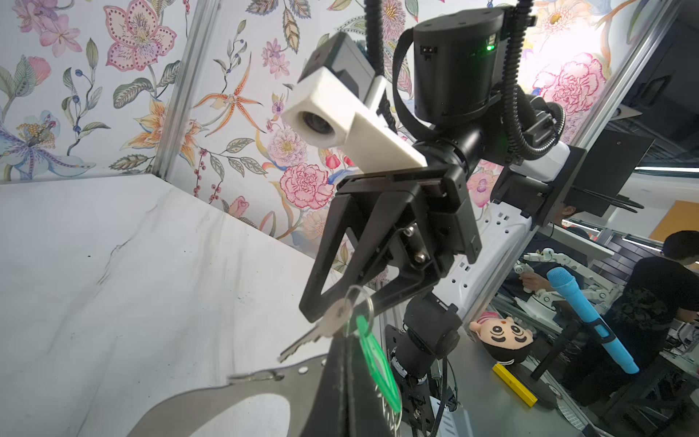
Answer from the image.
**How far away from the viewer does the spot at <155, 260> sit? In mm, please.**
413 mm

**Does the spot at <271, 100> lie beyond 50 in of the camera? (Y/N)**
N

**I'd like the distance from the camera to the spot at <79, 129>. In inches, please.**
20.1 in

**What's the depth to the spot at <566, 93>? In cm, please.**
62.5 cm

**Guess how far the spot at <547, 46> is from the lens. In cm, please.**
61.0 cm

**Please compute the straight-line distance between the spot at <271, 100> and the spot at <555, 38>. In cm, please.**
74.4 cm

